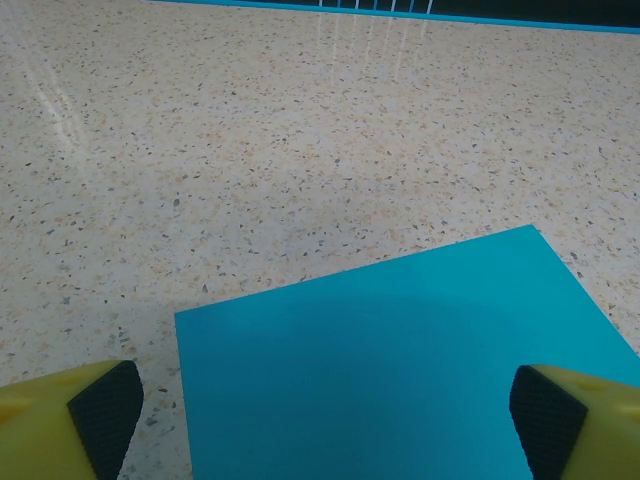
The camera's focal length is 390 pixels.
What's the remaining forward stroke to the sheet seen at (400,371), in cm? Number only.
5.1
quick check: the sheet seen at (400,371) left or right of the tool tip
right
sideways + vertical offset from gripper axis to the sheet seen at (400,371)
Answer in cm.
right: 3.1, then down: 4.8
